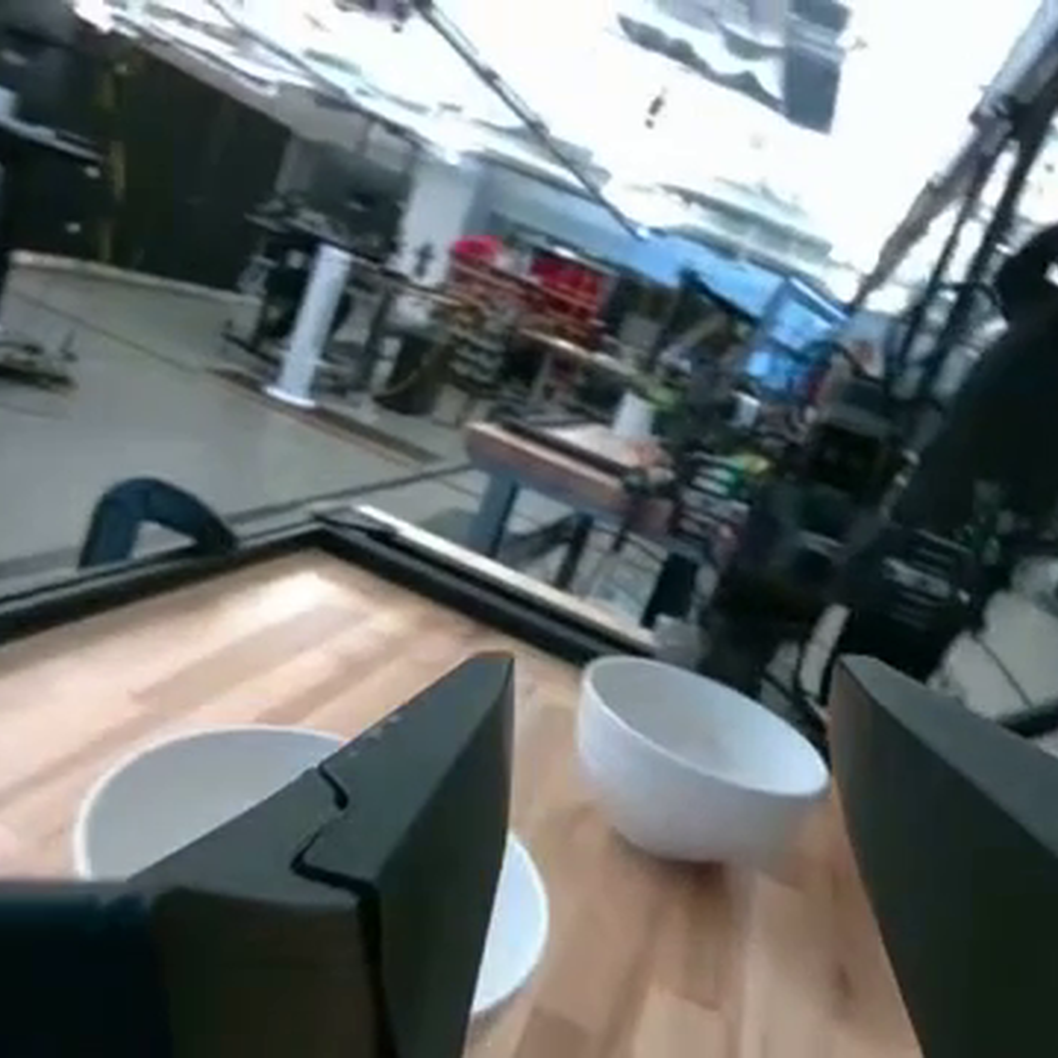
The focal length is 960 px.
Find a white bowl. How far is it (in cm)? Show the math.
Pixel: (703, 774)
Opposite edges: (579, 715), (797, 824)
Span in pixels = √((797 - 579)² + (824 - 715)²) = 244 px
Physical span ≈ 12.6 cm
Depth = focal length · physical span / span in pixels = 960 · 12.6 / 244 = 49.6 cm
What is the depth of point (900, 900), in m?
0.09
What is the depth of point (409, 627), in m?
0.72
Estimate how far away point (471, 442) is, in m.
1.86
